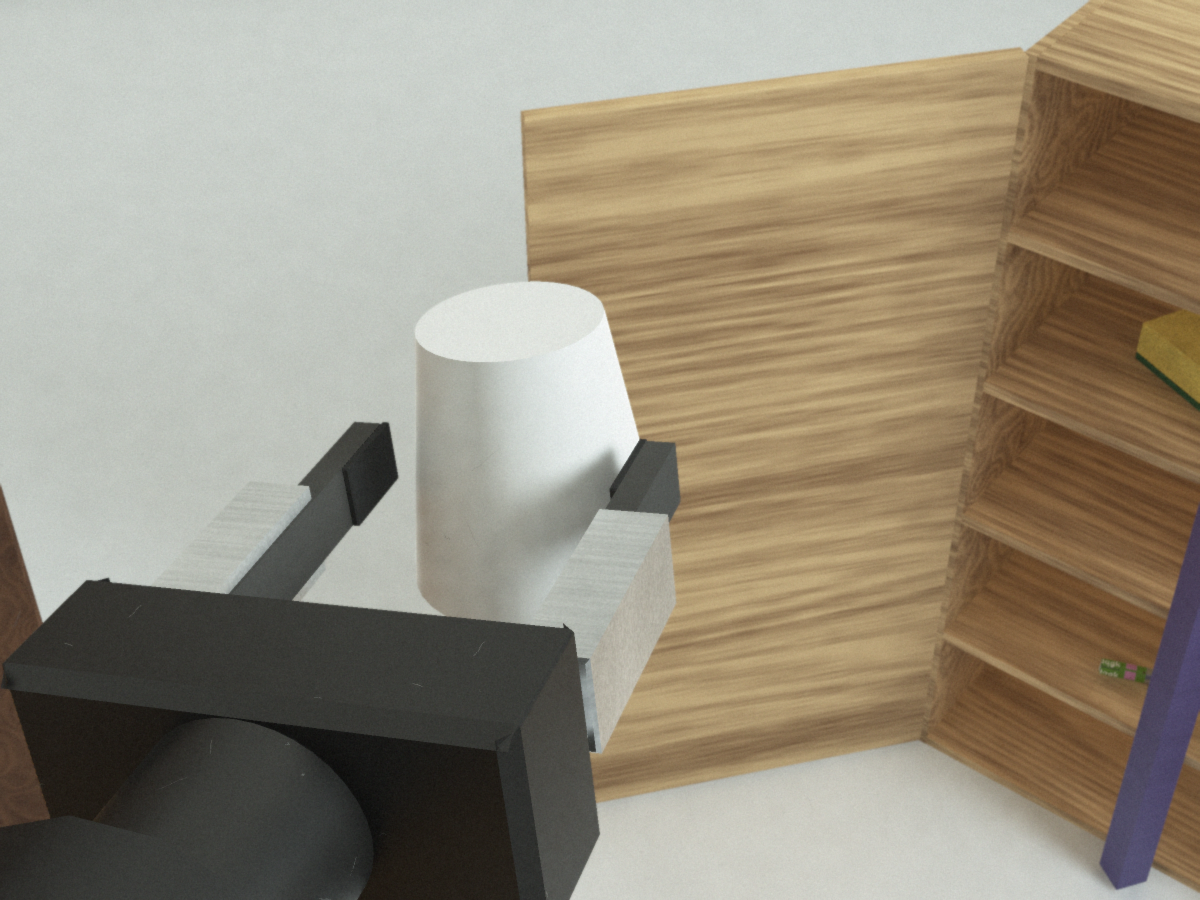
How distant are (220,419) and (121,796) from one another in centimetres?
183.1

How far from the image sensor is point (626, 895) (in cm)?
162.5

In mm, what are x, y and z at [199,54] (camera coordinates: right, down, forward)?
(-642, -634, 2861)

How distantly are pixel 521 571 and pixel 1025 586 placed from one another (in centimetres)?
126.8

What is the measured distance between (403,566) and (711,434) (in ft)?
2.031

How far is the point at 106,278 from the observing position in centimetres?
238.4

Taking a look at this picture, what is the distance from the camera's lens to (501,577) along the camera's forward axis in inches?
20.11

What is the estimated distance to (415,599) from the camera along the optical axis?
1.917 meters

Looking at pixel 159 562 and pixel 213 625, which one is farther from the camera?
pixel 159 562

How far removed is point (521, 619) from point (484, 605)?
1.2 cm

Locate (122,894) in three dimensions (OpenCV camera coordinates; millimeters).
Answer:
(-84, 78, 313)

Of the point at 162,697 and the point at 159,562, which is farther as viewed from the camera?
the point at 159,562

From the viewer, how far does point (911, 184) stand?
4.345 feet

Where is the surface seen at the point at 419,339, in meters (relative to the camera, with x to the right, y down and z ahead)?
(-0.051, -0.031, 0.505)

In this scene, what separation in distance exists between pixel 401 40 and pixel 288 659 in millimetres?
2611

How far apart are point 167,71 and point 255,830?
103.53 inches

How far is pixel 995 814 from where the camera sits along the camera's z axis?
1690mm

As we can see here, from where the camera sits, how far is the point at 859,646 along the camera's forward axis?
1.646 meters

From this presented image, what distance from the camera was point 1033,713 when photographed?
1.772m

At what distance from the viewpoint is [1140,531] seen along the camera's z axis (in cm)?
154.1

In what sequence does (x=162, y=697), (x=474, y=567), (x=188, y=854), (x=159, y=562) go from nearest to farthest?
(x=188, y=854) → (x=162, y=697) → (x=474, y=567) → (x=159, y=562)

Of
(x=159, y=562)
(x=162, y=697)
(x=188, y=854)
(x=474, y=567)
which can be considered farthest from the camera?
(x=159, y=562)
